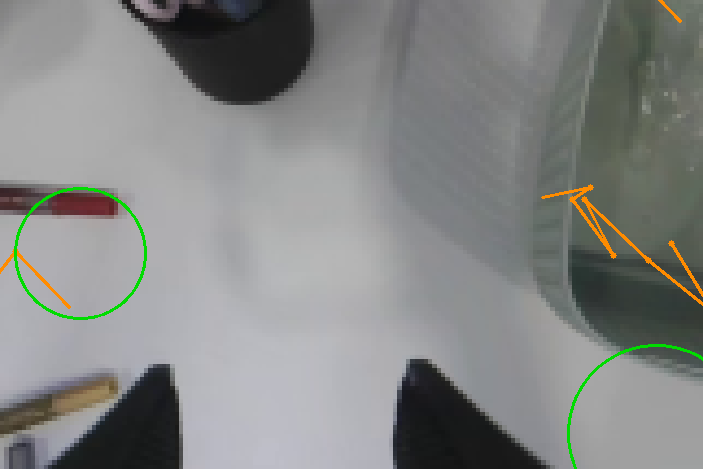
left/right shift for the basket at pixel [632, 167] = Right: 18 cm.
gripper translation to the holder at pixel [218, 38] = Left: 2 cm, up: 4 cm, forward: 17 cm.
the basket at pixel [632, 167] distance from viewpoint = 33 cm.
